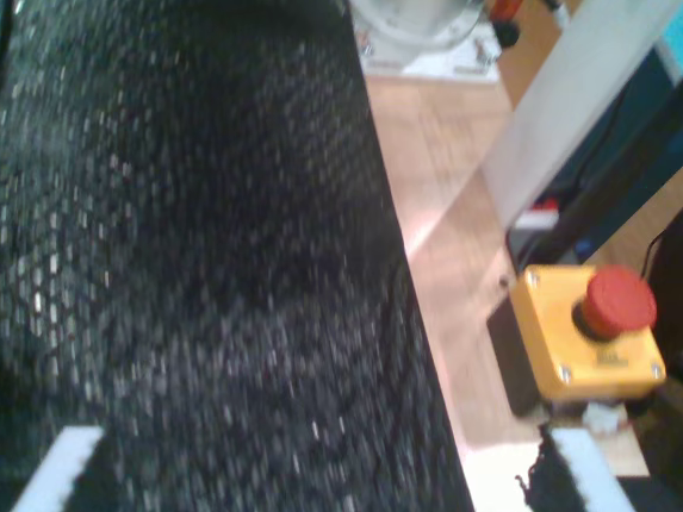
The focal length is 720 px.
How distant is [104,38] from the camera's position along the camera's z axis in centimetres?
42.6

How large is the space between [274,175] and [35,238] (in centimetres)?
12.7

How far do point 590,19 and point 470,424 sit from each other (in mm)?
246

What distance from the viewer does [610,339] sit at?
395mm

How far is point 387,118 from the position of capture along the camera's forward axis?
56.2 centimetres

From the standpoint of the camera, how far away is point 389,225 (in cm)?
40.0

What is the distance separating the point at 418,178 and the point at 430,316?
4.99 inches

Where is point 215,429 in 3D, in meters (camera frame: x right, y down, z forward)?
(-0.051, 0.070, 0.293)

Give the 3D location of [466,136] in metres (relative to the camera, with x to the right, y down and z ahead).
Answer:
(0.099, -0.095, 0.574)

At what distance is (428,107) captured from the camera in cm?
58.1

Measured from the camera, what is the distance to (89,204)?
36.1 centimetres

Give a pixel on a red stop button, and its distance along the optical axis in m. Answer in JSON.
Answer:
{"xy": [589, 331], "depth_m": 0.395}

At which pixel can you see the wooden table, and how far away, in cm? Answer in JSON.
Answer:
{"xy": [436, 198], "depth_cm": 52.9}

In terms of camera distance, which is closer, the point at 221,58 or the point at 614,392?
the point at 614,392

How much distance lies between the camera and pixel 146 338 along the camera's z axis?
318mm

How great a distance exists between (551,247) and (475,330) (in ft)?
0.302

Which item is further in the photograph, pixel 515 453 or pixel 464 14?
pixel 464 14

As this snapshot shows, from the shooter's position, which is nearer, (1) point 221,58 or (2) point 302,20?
(1) point 221,58

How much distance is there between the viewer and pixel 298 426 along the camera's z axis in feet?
0.985
